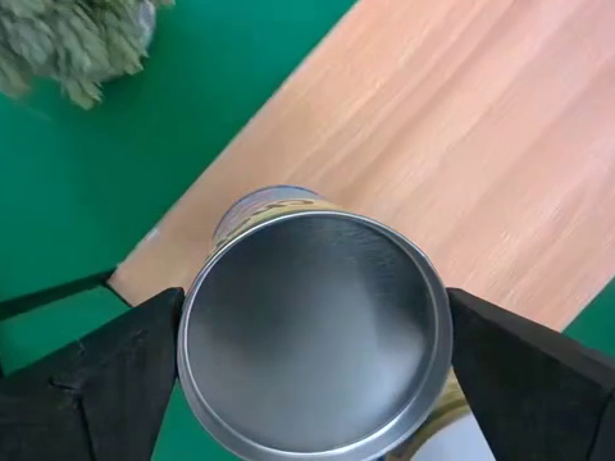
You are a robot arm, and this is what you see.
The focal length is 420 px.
> fingertips to the can at pixel x=317, y=324, full move in tool frame pls
Right 0.0 centimetres, down 0.2 centimetres and back 0.6 centimetres
